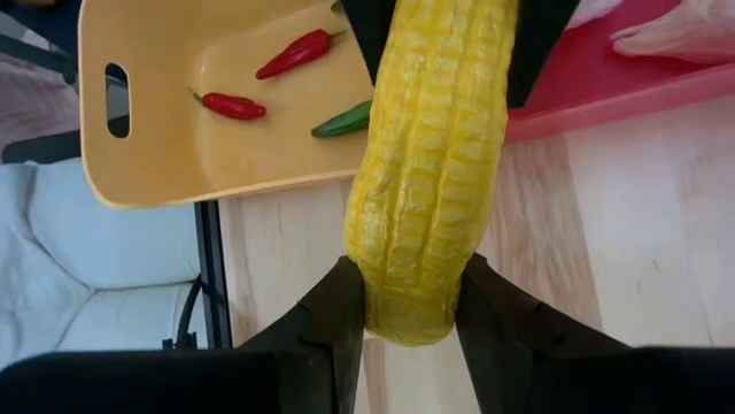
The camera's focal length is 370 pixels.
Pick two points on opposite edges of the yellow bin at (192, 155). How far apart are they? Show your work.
True size: about 15.8 cm
Edges: (82, 104), (356, 104)
Size in the image = 356 - 82 = 274 px
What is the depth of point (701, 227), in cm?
17.6
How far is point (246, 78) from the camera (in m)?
0.266
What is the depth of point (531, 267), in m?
0.200
